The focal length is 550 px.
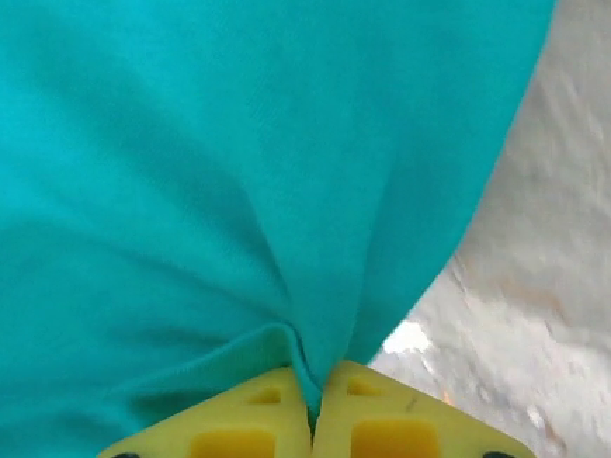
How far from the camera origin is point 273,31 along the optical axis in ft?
0.437

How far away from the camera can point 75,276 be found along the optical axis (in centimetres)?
14.7

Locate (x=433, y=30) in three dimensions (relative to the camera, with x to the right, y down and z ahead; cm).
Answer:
(3.2, -5.0, 13.4)

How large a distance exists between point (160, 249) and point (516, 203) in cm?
9.5

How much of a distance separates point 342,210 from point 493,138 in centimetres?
4.5

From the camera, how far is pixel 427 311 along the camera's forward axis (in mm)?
156

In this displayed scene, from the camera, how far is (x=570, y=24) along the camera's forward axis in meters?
0.137

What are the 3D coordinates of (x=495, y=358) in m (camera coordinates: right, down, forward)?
(0.054, 0.037, 0.158)

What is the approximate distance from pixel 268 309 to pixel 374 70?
64 mm

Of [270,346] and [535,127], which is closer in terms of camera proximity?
[270,346]

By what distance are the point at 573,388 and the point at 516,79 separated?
89 mm

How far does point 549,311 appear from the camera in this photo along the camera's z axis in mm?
154

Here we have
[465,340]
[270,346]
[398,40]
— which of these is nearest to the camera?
[270,346]

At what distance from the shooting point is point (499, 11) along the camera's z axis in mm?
134

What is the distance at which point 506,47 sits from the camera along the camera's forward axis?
0.136 metres

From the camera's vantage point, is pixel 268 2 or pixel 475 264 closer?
pixel 268 2

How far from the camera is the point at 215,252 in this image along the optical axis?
0.443 feet

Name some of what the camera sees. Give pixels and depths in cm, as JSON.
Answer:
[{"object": "t-shirt", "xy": [177, 89], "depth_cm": 13.7}]
